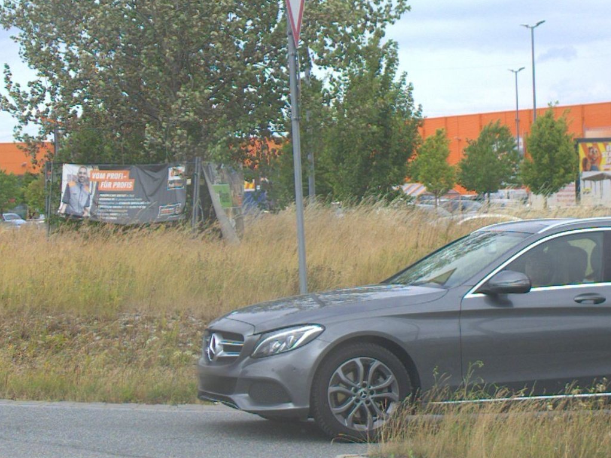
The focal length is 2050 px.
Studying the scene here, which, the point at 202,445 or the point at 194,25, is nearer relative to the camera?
the point at 202,445

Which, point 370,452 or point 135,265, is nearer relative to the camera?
point 370,452

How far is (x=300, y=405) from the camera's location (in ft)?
43.1

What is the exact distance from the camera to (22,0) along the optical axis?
3478 centimetres

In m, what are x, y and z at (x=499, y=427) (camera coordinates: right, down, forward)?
(1.00, 1.02, 10.70)

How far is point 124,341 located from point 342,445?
7.17m

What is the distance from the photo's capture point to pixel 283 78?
1377 inches

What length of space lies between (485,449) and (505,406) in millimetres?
442

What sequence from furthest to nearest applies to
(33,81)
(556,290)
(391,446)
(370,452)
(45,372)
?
(33,81) > (45,372) > (556,290) > (370,452) > (391,446)

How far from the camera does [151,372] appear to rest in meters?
19.7

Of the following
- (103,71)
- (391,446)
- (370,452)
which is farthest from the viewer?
(103,71)

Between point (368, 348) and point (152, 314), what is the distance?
785 centimetres

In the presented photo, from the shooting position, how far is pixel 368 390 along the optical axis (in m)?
13.2

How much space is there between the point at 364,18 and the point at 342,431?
20.0 meters

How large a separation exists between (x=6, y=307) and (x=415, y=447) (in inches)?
423

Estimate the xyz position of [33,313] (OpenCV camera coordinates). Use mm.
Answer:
(-2790, 864, 20939)

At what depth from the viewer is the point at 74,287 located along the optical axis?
21.6 m

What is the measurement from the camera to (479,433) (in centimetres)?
1097

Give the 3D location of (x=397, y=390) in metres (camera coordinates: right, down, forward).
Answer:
(0.59, 1.03, 13.22)

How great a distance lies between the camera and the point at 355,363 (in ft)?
42.9

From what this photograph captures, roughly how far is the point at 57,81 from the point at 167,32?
201 centimetres

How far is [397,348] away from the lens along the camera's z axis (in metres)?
13.4
